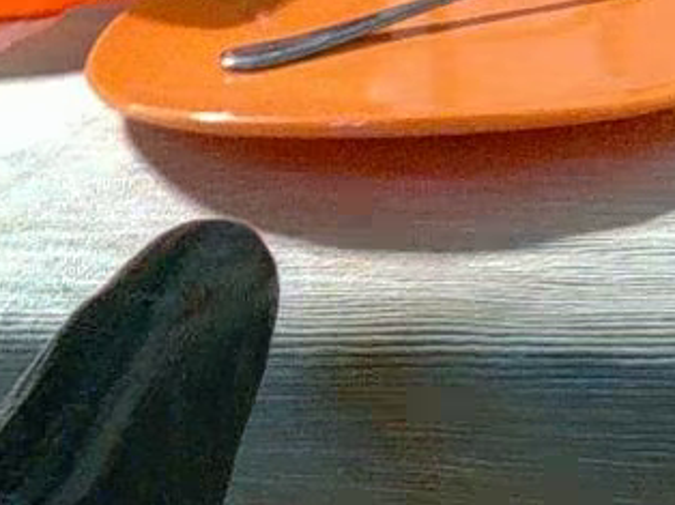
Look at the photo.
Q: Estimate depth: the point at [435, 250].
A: Estimated at 141 millimeters.
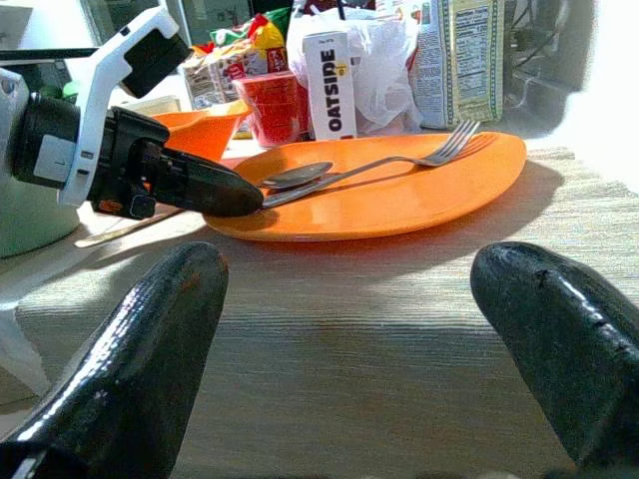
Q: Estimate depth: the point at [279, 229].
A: Estimated at 212 millimeters.
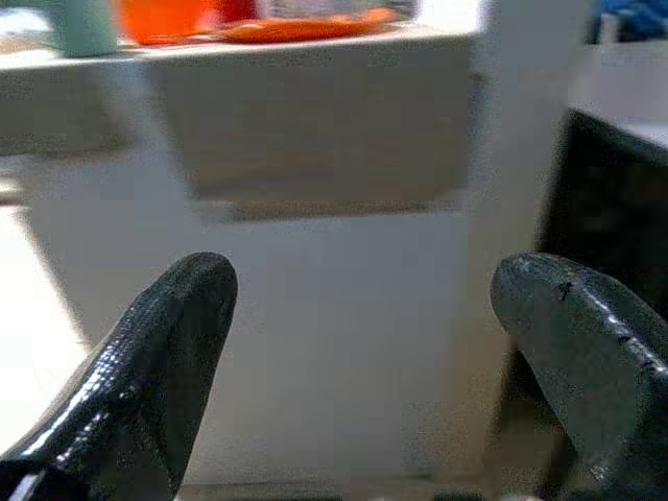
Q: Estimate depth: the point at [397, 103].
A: Estimated at 431 millimeters.
